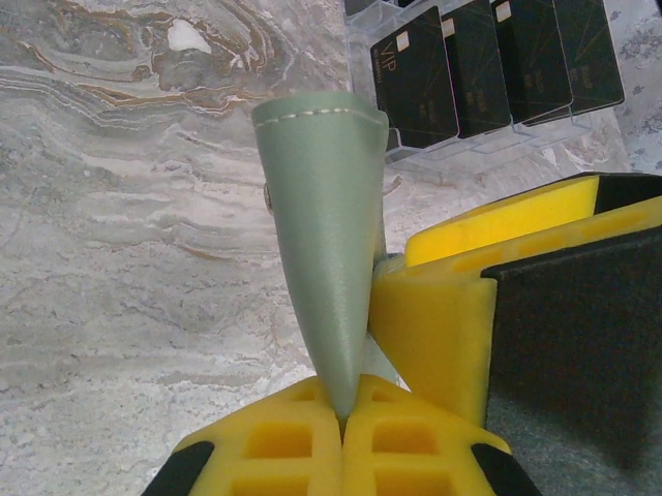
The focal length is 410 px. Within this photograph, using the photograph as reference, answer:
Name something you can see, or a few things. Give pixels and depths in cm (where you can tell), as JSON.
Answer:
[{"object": "card holder", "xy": [326, 227], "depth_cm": 6.9}, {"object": "clear rack", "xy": [434, 150]}]

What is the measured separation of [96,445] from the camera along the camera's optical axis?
0.15 meters

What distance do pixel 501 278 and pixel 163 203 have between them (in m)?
0.16

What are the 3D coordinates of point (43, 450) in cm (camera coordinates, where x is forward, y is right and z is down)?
(14.6, -10.6, 7.3)

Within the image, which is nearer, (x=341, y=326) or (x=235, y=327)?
(x=341, y=326)

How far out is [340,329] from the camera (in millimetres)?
71

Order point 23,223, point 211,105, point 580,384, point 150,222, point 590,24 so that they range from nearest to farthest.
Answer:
point 580,384
point 23,223
point 150,222
point 211,105
point 590,24

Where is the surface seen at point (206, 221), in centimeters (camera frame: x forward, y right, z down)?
(19.6, -6.3, -1.3)

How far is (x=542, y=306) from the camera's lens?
0.06 meters

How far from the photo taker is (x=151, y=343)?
173 millimetres

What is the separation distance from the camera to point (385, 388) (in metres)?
0.08

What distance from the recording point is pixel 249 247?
207 mm

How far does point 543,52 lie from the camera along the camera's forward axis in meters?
0.25

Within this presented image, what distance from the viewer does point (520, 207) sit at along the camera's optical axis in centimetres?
12.9

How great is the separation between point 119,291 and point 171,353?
0.113 ft

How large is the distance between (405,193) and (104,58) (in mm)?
188

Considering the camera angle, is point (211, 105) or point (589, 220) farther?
point (211, 105)

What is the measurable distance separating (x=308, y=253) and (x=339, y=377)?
2.3 cm
